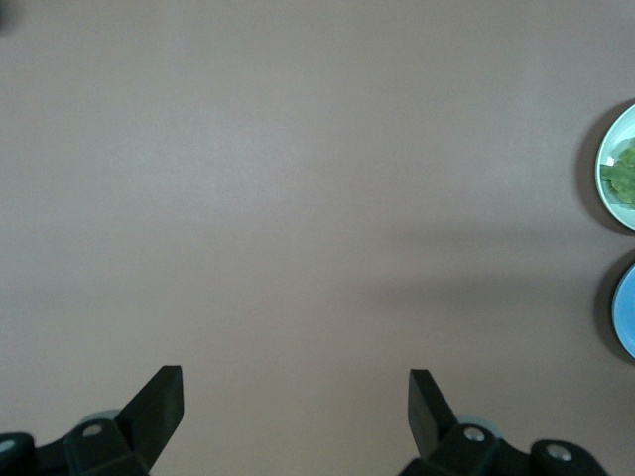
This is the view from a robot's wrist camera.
Say the depth of point [444, 126]. In centimeters, please. Roughly is fine. 55 cm.
Say the depth of the mint plate at [617, 169]. In centimeters, please. Roughly is fine. 54 cm.
Say the depth of point [508, 117]. In centimeters, please. Roughly is fine. 55 cm.
Say the depth of point [185, 278]. In centimeters, please. Roughly is fine. 59 cm.
Say the depth of point [298, 386]. In centimeters, please. Roughly is fine. 60 cm.
